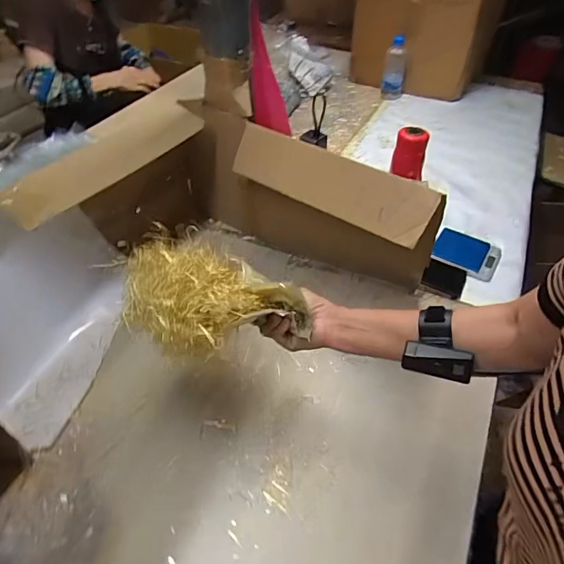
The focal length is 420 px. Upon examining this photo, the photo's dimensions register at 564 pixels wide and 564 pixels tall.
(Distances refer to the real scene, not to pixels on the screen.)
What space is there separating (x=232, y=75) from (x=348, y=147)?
0.567m

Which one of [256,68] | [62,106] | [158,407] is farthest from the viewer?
[62,106]

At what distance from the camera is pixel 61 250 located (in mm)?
741

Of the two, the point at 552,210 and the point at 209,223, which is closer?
the point at 209,223

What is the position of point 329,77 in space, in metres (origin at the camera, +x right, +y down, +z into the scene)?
(0.181, -0.772, 1.599)

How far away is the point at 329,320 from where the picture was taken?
528 mm

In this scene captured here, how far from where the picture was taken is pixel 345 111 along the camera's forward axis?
145.0 cm

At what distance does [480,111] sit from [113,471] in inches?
58.93

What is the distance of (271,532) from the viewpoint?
1.802 ft

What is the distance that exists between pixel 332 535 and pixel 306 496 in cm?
5.9

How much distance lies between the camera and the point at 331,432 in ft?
2.038

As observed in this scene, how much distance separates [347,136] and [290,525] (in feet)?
3.584

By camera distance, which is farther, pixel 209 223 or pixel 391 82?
pixel 391 82

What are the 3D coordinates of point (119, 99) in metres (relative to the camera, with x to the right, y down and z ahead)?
(-0.611, -0.688, 1.590)

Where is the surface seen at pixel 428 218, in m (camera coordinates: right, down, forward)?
(0.209, -0.091, 0.604)

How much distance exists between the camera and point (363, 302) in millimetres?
810

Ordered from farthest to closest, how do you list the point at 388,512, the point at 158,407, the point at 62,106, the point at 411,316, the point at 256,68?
the point at 62,106 → the point at 256,68 → the point at 158,407 → the point at 388,512 → the point at 411,316

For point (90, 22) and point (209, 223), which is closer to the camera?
point (209, 223)

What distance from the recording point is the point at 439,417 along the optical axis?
626mm

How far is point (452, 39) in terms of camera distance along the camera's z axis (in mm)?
1359

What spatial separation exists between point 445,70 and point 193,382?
1378 mm

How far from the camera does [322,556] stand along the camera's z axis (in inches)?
21.70

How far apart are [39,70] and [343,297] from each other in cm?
131.4
